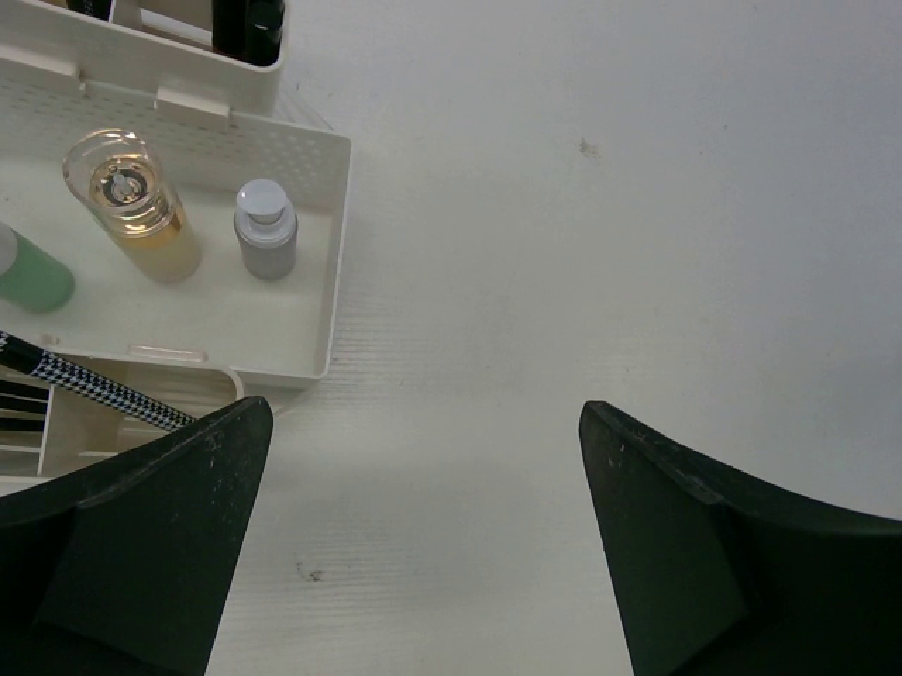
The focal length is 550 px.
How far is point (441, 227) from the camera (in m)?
0.38
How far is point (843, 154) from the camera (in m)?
0.50
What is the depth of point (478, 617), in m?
0.35
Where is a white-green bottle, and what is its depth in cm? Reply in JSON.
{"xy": [35, 282], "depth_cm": 26.1}
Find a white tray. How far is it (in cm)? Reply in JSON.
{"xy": [268, 330], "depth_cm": 33.3}
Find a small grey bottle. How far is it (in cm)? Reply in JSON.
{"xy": [264, 214], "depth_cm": 23.6}
